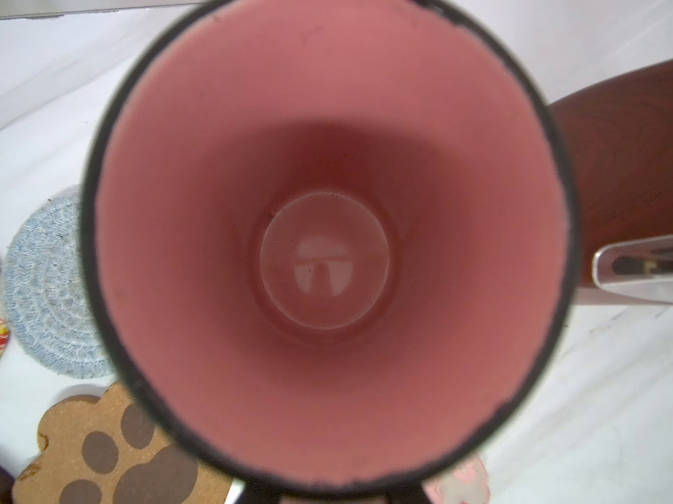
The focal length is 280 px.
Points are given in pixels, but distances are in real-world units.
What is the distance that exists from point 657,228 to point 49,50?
340 millimetres

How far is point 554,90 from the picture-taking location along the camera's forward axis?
196 mm

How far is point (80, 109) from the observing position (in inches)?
7.03

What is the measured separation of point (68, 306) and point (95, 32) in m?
0.171

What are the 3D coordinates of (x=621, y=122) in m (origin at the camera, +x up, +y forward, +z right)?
(0.052, 0.120, 0.120)

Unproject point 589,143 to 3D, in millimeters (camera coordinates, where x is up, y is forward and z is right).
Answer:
(47, 133, 117)

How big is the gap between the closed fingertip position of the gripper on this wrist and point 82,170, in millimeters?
206

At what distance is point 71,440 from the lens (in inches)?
6.68

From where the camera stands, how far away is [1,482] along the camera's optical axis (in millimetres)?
168

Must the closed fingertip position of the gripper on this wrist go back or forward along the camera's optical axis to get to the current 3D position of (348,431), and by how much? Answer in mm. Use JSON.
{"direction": "back", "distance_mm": 31}

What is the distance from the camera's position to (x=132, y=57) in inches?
7.13

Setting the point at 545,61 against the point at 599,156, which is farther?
the point at 545,61

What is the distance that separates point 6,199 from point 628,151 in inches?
13.28

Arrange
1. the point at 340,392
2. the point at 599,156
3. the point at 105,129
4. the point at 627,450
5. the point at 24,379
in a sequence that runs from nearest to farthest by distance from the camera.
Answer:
the point at 105,129 → the point at 340,392 → the point at 599,156 → the point at 24,379 → the point at 627,450

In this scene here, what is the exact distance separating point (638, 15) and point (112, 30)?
369 millimetres

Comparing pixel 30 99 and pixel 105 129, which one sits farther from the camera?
pixel 30 99

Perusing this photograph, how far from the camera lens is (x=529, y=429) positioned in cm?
19.2

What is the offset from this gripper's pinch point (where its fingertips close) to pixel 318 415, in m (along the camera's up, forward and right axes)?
(0.008, -0.024, -0.001)

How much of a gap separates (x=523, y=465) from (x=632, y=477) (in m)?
0.072

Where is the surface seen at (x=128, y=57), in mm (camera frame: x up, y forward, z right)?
(123, 181, -141)

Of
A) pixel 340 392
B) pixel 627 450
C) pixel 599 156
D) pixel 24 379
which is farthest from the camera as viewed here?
pixel 627 450

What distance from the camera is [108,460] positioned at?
0.561ft

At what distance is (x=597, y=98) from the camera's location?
5.17 inches

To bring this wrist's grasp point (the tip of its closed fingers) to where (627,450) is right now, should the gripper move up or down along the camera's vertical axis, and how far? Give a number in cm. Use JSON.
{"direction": "down", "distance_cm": 7.5}

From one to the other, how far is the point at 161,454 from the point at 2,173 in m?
0.197

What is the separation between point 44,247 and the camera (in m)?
0.171

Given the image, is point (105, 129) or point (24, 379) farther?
point (24, 379)
